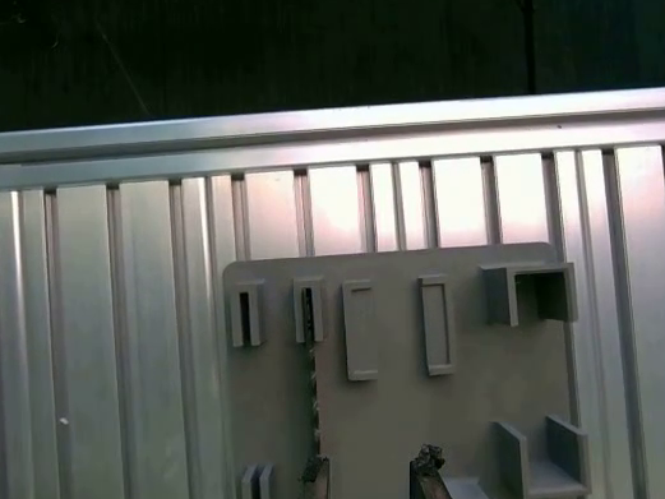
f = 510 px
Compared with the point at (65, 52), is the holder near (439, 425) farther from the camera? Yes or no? No.
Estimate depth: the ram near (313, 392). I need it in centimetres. Maybe 30.1 cm.
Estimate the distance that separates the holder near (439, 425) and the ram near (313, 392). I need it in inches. About 3.1 in, straight-line.
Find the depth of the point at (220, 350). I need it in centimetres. It's roughly 31.3 cm from the lens.
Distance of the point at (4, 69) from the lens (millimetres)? It's about 1146 mm away.
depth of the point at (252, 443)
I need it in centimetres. 30.3 cm.
